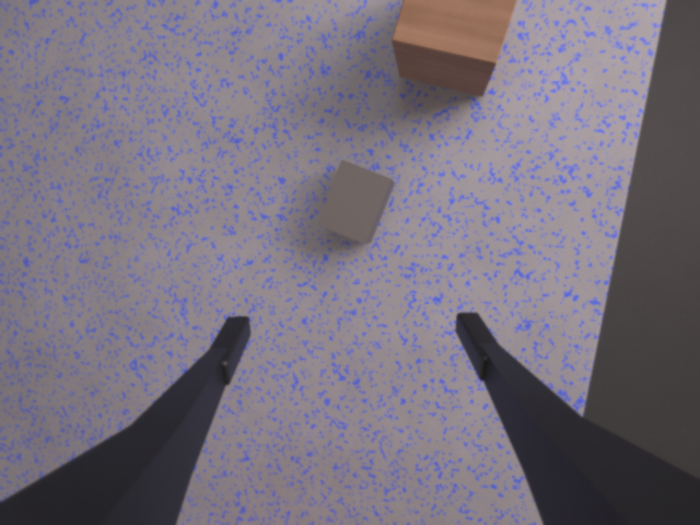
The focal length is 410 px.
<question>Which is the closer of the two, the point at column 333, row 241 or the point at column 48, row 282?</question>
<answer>The point at column 333, row 241</answer>
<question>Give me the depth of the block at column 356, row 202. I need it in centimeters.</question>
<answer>About 26.6 cm</answer>
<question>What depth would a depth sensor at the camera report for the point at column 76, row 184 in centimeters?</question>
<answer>About 33.8 cm</answer>
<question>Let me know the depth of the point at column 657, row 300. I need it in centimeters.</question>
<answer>About 110.8 cm</answer>
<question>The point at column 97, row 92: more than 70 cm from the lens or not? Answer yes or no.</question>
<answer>No</answer>
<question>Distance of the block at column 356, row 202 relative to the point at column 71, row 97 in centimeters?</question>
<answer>About 25.8 cm</answer>
